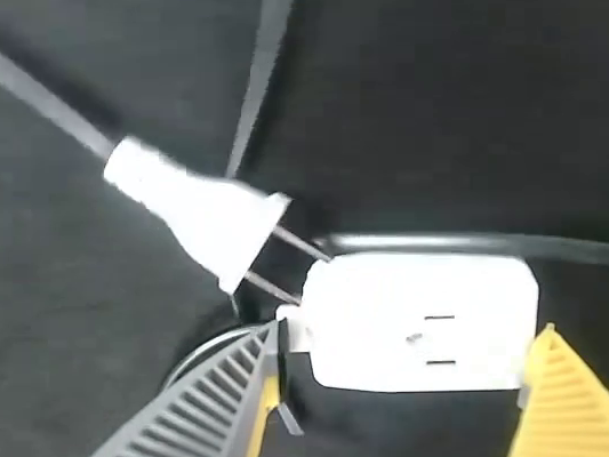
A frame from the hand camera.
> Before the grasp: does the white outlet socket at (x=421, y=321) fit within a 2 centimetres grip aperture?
Nope
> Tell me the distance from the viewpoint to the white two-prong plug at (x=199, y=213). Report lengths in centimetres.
11.1 centimetres
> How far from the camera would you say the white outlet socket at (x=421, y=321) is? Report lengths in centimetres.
11.5 centimetres
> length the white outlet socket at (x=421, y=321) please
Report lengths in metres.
0.054 metres
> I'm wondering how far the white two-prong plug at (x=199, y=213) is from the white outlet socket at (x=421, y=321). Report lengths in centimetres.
5.4 centimetres
